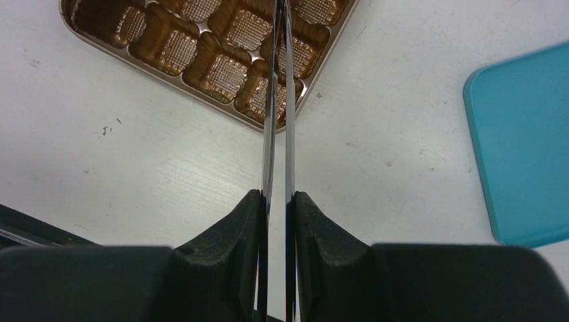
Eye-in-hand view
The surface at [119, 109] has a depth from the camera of 26.5 centimetres.
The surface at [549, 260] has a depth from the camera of 30.0 centimetres.
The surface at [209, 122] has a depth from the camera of 26.9 centimetres.
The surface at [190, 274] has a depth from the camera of 4.2 centimetres.
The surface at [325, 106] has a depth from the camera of 27.0 centimetres.
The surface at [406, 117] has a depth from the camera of 27.4 centimetres.
